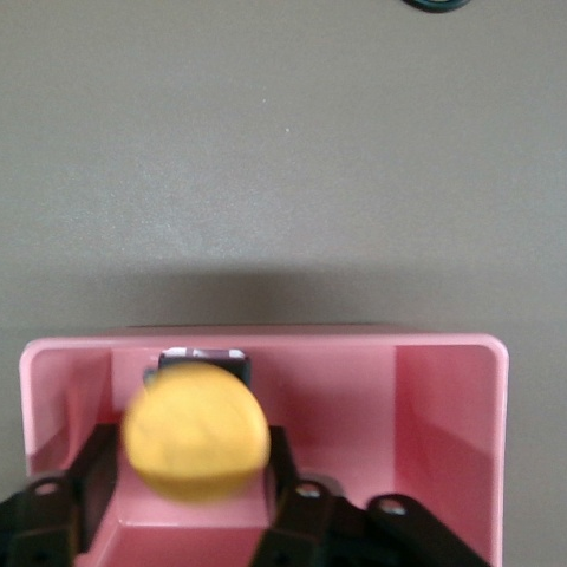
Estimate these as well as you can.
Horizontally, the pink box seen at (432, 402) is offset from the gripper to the right.
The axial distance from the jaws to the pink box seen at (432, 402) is 11 mm.
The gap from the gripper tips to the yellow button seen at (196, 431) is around 41 mm.
